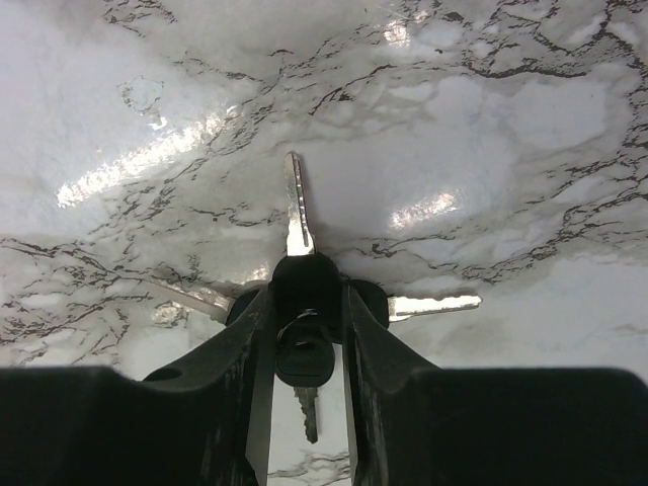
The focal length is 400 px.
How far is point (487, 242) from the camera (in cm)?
14.8
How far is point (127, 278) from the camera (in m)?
0.160
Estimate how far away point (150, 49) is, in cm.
12.7
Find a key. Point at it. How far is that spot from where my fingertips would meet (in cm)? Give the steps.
Where the fingertips would meet: at (310, 297), depth: about 14.9 cm
Key: at (300, 243), depth: about 15.0 cm
Forward = object depth - fingertip depth = 15.0 - 14.9 = 0.1 cm
Right of the fingertips: about -0.4 cm
Down from the fingertips: about -2.0 cm
Distance = sqrt(forward^2 + right^2 + down^2) = sqrt(0.1^2 + (-0.4)^2 + (-2.0)^2) = 2.0 cm
